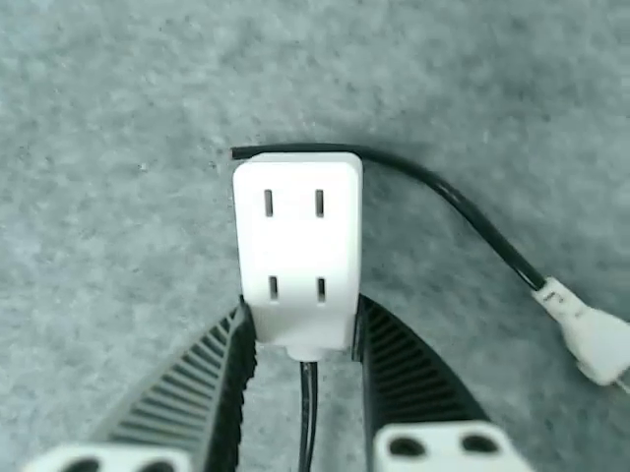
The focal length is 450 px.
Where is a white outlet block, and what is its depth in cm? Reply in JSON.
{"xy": [296, 226], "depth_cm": 10.9}
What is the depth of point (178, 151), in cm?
14.3
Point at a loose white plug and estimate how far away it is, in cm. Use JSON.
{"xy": [591, 339], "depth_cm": 13.4}
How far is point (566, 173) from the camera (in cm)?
14.3
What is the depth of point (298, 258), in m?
0.11
